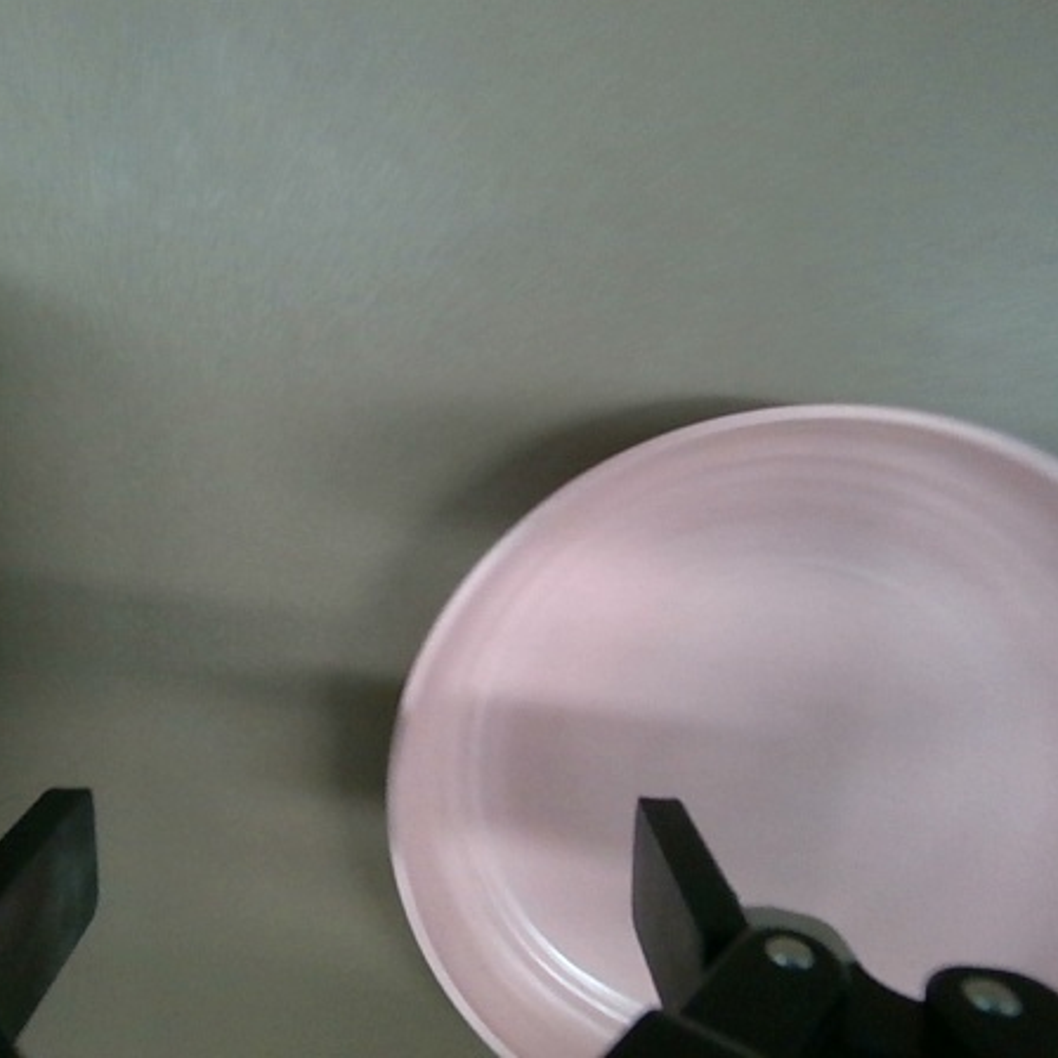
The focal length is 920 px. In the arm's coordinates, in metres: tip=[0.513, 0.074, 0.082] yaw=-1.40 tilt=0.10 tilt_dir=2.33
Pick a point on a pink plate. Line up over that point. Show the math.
Pink plate: pixel (794, 704)
Spot straight below the gripper: (405, 708)
Offset right in the picture ≈ 0.100 m
Offset up in the picture ≈ -0.004 m
Picture right, in the arm's axes = (cos(yaw), sin(yaw)) = (cos(-1.40), sin(-1.40)) = (0.170, -0.985)
Picture up, in the arm's axes = (-sin(yaw), cos(yaw)) = (0.985, 0.170)
Move = offset right * picture right + offset up * picture up = 0.100 * (0.170, -0.985) + (-0.004) * (0.985, 0.170) = (0.013, -0.099) m
Target = tip + move = (0.513, 0.074) + (0.013, -0.099) = (0.526, -0.025) m
Length of the move = sqrt(0.013^2 + (-0.099)^2) = 0.100 m
Lined up before moving (within 0.02 m)? 0.100 >= 0.02, so no
